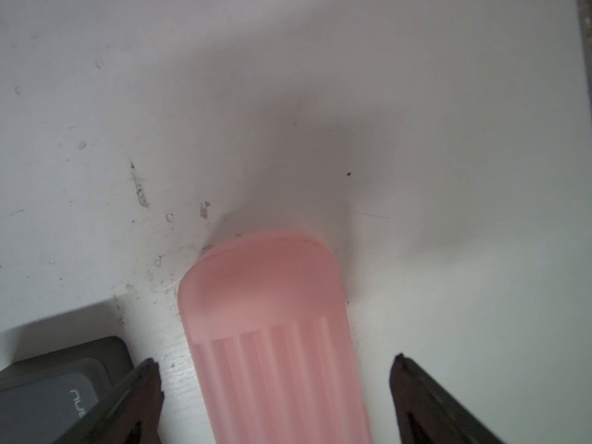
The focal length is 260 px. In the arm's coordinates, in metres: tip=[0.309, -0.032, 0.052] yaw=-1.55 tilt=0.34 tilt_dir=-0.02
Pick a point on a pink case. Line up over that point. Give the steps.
Pink case: pixel (262, 301)
Going straight down, the gripper lands at: (275, 335)
Gap right in the image ~ -0.006 m
Gap up in the image ~ 0.015 m
Image right, in the arm's axes = (cos(yaw), sin(yaw)) = (cos(-1.55), sin(-1.55)) = (0.021, -1.000)
Image up, in the arm's axes = (-sin(yaw), cos(yaw)) = (1.000, 0.021)
Move = gap right * image right + gap up * image up = -0.006 * (0.021, -1.000) + 0.015 * (1.000, 0.021) = (0.015, 0.006) m
New position = tip + move = (0.309, -0.032) + (0.015, 0.006) = (0.324, -0.026) m
Distance to move = sqrt(0.015**2 + 0.006**2) = 0.016 m
Lined up already (within 0.02 m)? 0.016 < 0.02, so yes
